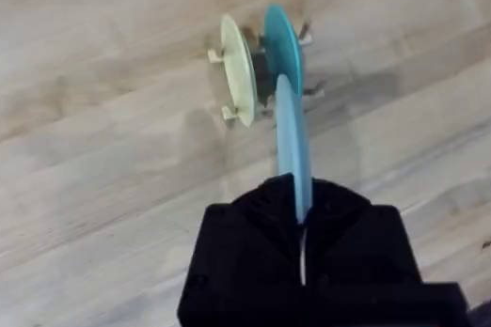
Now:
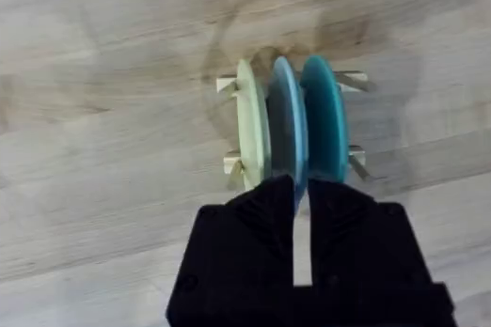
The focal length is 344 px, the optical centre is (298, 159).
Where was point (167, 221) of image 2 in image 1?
[187, 169]
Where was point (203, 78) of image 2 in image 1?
[199, 56]
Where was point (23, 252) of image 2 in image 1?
[77, 215]
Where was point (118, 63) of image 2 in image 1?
[139, 55]
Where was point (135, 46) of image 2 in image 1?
[149, 41]
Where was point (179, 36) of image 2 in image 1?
[178, 30]
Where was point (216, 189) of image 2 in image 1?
[219, 136]
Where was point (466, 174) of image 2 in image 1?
[401, 94]
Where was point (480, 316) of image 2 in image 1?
[449, 213]
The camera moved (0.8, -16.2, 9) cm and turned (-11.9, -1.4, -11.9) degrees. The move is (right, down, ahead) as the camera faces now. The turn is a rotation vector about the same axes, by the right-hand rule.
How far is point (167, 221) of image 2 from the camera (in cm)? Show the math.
In image 1: (187, 169)
Lens distortion: small
With the camera's turn undone = (187, 169) rotated by (11.9, 1.4, 11.9) degrees = (202, 75)
Parallax in y = 75 - 221 = -146 px
Pixels from centre = 75 - 159 = -84 px
Depth = (focal length × move down - pixels from centre × move ahead) / parallax = (344 × (-16.2) - (-84) × 9) / (-146) = (-5572.8 - (-756)) / (-146) = -4816.8 / (-146) = 33.0 cm
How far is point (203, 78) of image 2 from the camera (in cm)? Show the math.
In image 1: (199, 56)
Lens distortion: small
With the camera's turn undone = (199, 56) rotated by (11.9, 1.4, 11.9) degrees = (232, -47)
Parallax in y = -47 - 78 = -125 px
Pixels from centre = -47 - 159 = -206 px
Depth = (focal length × move down - pixels from centre × move ahead) / parallax = (344 × (-16.2) - (-206) × 9) / (-125) = (-5572.8 - (-1854)) / (-125) = -3718.8 / (-125) = 29.8 cm
